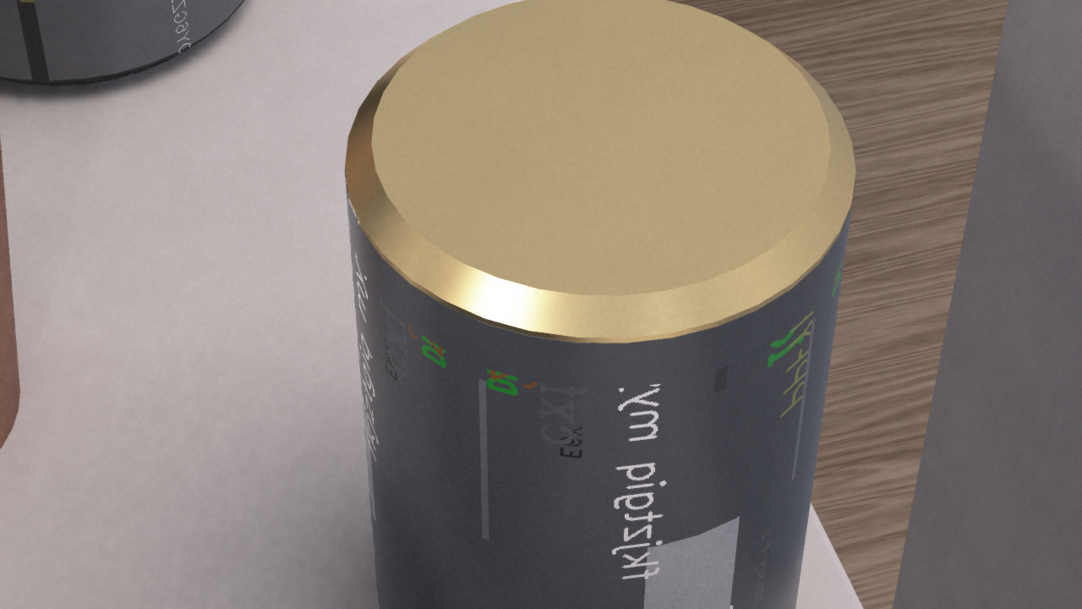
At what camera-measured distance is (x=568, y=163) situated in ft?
1.047

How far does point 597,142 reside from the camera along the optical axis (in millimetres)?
322

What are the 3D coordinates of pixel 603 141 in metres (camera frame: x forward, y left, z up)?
(0.322, -0.009, 0.023)

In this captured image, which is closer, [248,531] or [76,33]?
[248,531]

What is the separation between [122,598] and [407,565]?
2.72 inches

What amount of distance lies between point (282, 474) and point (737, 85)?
0.445ft

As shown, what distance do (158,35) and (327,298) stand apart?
0.080 m

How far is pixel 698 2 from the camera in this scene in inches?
79.87

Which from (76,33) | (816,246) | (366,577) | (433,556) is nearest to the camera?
(816,246)

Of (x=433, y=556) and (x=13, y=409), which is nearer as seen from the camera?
(x=433, y=556)

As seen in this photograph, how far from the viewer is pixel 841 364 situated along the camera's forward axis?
67.54 inches

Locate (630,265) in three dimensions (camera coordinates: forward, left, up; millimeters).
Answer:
(305, -12, 5)

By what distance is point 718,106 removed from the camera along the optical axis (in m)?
0.328

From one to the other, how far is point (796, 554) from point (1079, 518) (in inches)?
22.04

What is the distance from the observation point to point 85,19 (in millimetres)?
482

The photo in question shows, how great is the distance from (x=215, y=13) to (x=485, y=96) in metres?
0.189

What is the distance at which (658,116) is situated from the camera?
1.071 feet

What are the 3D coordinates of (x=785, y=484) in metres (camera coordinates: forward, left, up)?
(0.344, -0.037, -0.027)

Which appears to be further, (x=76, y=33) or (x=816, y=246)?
(x=76, y=33)

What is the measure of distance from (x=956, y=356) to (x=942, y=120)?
0.958 metres

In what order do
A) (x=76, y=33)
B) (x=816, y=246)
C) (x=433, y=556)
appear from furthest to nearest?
(x=76, y=33), (x=433, y=556), (x=816, y=246)

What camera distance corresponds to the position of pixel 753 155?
32.1 centimetres

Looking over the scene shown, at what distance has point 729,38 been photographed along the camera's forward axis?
0.339 meters
